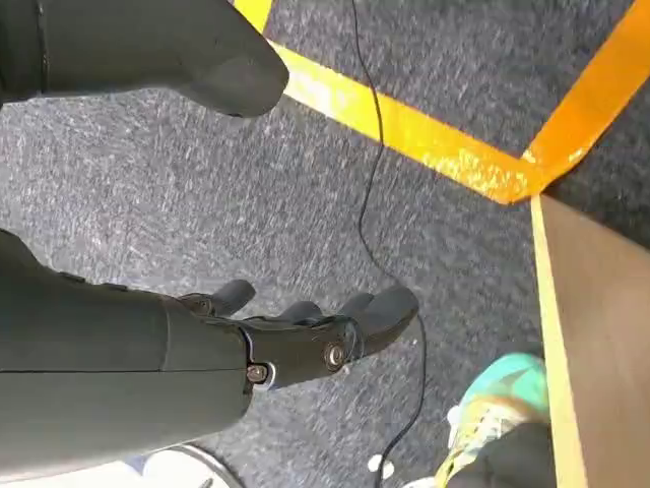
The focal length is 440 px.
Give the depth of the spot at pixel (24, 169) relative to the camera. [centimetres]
97.0 cm.
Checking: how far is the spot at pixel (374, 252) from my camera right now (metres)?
0.728 m.
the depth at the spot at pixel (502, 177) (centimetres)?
61.9 cm.
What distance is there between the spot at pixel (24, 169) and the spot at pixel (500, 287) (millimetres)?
1030 mm.
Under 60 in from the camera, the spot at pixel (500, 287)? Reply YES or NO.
YES.
